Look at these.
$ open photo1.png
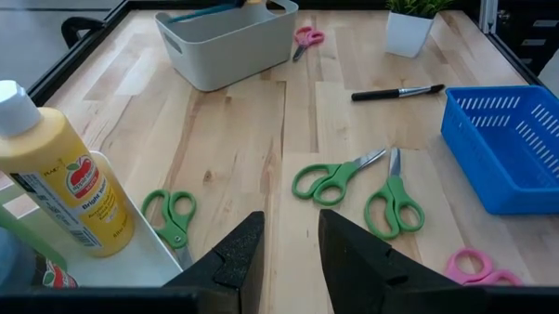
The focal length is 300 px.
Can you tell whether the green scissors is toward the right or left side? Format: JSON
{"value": "right"}
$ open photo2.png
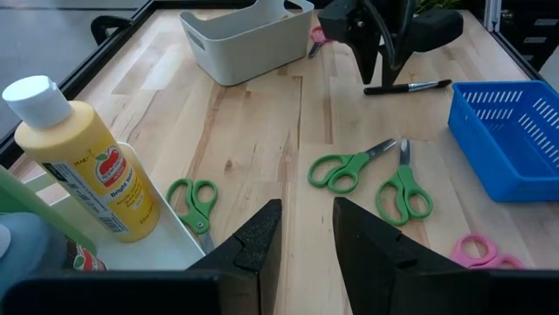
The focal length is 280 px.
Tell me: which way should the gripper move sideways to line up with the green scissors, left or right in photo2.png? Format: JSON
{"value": "right"}
